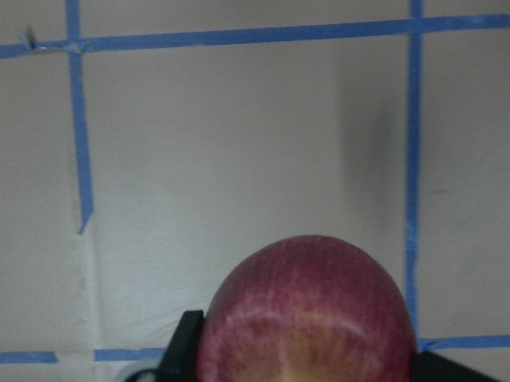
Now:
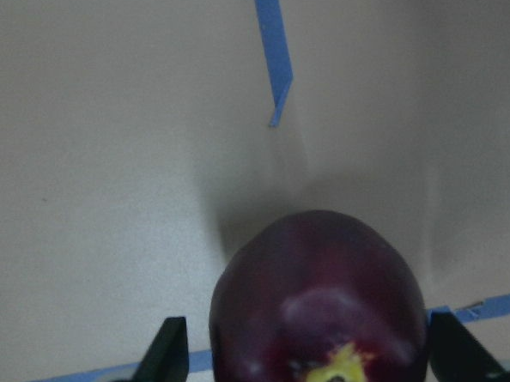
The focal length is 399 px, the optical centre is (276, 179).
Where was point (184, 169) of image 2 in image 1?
out of view
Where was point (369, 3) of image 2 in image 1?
[100, 178]
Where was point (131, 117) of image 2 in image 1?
out of view
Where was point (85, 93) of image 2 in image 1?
out of view
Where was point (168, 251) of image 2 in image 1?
out of view
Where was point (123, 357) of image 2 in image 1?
out of view
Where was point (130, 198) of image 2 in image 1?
out of view
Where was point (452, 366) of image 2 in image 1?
on the gripper
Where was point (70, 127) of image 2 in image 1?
out of view
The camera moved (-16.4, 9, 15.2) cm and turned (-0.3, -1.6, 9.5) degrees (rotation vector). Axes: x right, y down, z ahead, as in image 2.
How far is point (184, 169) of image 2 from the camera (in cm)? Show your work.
Same point in image 1: out of view, so can't triangulate
Depth ≈ 17.3 cm
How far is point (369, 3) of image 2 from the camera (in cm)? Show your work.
Same point in image 1: (100, 178)
Lens distortion: small
With the camera's turn undone = (100, 178) rotated by (0.3, 1.6, -9.5) degrees = (115, 204)
Disparity in x = 115 − 369 = -254 px
Pixels from centre = 115 − 276 = -161 px
Depth = (focal length × move right − pixels from centre × move ahead) / disparity = (399 × (-16.4) − (-161) × 15.2) / (-254) = (-6543.6 − (-2447.2)) / (-254) = -4096.4 / (-254) = 16.1 cm
